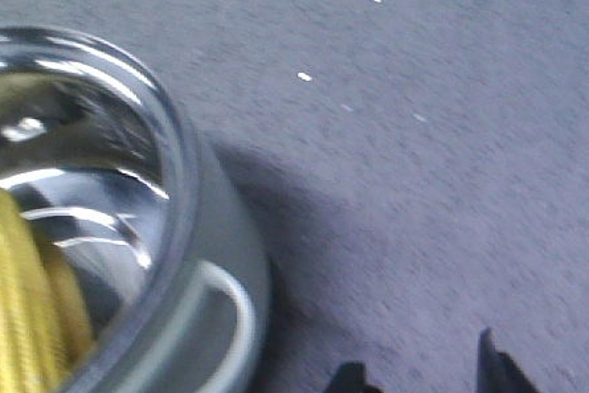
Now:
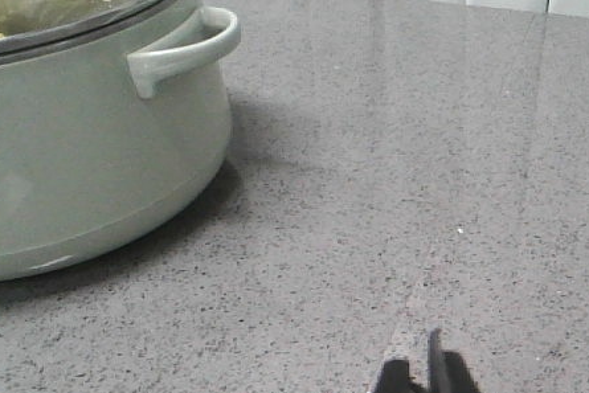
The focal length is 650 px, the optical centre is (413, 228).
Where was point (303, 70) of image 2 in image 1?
[379, 124]
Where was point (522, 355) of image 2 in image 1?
out of view
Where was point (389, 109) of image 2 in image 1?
[485, 224]
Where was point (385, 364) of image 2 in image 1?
on the gripper
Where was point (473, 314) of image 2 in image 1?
out of view
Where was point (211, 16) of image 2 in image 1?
[227, 283]
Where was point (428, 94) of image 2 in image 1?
[539, 193]
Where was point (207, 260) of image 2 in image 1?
out of view
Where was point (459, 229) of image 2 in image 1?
out of view
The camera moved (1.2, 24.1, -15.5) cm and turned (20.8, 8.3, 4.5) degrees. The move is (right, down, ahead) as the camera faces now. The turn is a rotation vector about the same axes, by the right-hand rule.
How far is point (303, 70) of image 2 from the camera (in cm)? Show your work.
In image 1: (379, 124)
Lens distortion: small
Corrected for the turn = (379, 124) rotated by (-20.8, -8.3, -4.5) degrees = (283, 370)
Parallax in y = 370 - 70 = 300 px
Pixels from centre = 370 - 228 = 142 px
Depth = (focal length * move down - pixels from centre * move ahead) / parallax = (650 * 24.1 - 142 * (-15.5)) / 300 = (15665 - (-2201)) / 300 = 17866 / 300 = 59.6 cm
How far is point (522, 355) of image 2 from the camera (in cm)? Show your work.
In image 1: out of view, so can't triangulate
Estimated depth ~ 33.3 cm
